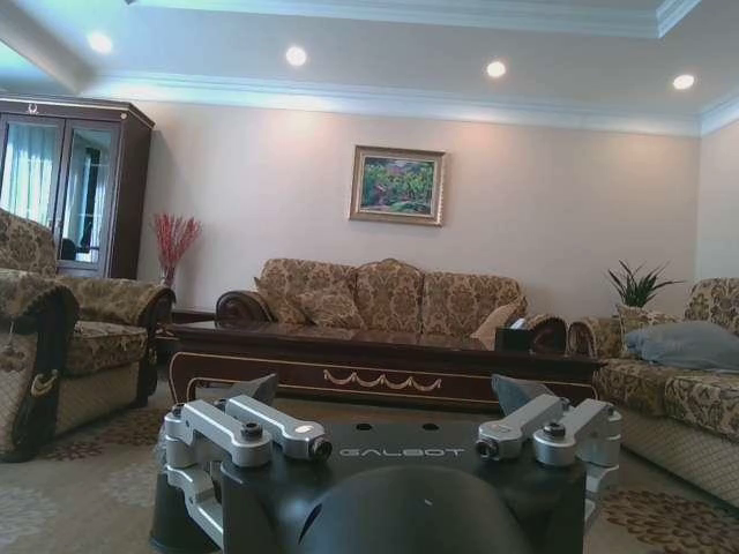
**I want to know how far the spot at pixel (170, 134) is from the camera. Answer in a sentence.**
The spot at pixel (170, 134) lies at roughly 399.0 cm from the camera.

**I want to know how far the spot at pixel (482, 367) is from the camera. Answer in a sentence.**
The spot at pixel (482, 367) lies at roughly 174.8 cm from the camera.

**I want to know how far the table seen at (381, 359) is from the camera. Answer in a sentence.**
The table seen at (381, 359) lies at roughly 176.4 cm from the camera.

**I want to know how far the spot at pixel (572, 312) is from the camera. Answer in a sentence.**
The spot at pixel (572, 312) lies at roughly 381.3 cm from the camera.

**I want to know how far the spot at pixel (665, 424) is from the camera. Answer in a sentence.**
The spot at pixel (665, 424) lies at roughly 193.5 cm from the camera.

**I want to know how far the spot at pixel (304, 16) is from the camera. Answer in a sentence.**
The spot at pixel (304, 16) lies at roughly 300.8 cm from the camera.

